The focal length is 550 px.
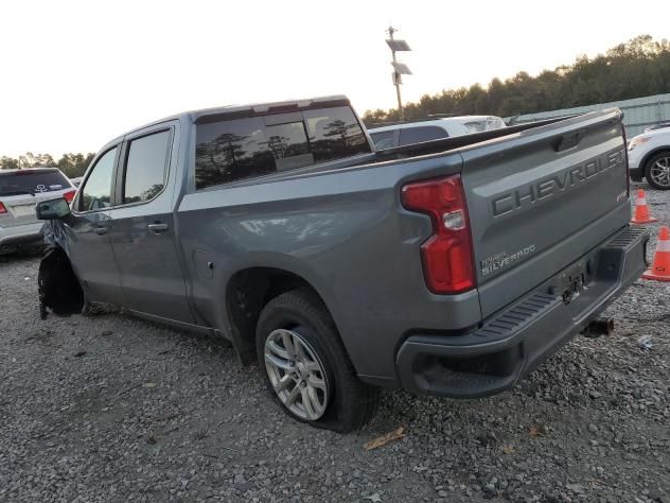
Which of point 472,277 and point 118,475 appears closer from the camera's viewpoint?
point 472,277

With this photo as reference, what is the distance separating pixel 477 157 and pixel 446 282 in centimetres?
53

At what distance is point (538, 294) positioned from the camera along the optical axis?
2.56 meters

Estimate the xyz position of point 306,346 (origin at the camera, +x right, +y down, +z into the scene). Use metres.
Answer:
(-0.15, 0.50, 2.90)

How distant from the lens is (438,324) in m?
2.25

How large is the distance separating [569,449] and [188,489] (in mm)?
1896

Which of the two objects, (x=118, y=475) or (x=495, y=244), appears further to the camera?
(x=118, y=475)

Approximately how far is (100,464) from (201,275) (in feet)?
3.97

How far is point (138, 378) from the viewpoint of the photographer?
4155 mm

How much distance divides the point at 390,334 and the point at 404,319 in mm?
118

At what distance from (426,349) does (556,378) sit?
56.4 inches

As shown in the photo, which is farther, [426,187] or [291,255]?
[291,255]

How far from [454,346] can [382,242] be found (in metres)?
0.52

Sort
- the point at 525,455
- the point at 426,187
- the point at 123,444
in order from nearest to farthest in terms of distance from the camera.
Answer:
the point at 426,187 < the point at 525,455 < the point at 123,444

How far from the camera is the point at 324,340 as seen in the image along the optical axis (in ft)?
9.10

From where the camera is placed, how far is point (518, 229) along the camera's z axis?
8.09 ft

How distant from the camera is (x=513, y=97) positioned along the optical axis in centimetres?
5119

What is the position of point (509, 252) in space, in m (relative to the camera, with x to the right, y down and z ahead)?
(0.77, 0.00, 2.42)

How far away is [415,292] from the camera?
228 cm

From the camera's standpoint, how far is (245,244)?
9.84ft

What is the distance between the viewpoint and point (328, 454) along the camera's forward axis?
288cm

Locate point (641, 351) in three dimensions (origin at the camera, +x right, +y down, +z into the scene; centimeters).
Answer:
(198, 65, 352)

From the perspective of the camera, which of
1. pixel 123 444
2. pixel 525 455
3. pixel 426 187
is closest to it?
pixel 426 187
